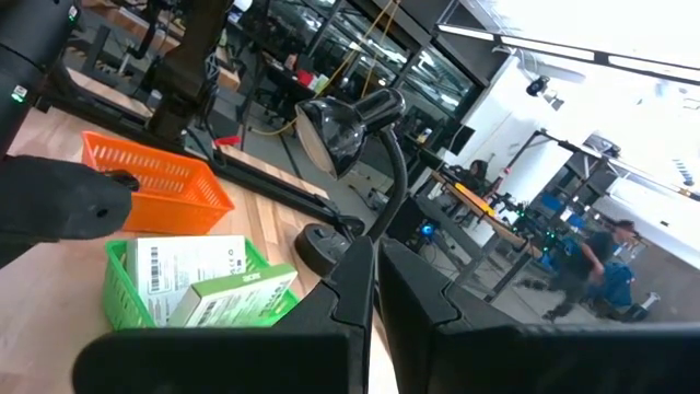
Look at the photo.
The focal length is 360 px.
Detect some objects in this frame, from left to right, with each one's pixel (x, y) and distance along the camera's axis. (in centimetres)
- wooden workbench: [50, 309]; 26.8 cm
- green plastic basket: [123, 305]; 27.0 cm
- green and white box: [161, 270]; 29.6 cm
- green and white box: [240, 300]; 29.4 cm
- black computer monitor: [304, 62]; 352.1 cm
- black desk lamp: [334, 132]; 51.4 cm
- black computer monitor: [455, 140]; 401.3 cm
- wooden workbench: [501, 229]; 300.0 cm
- blue chair: [615, 289]; 368.1 cm

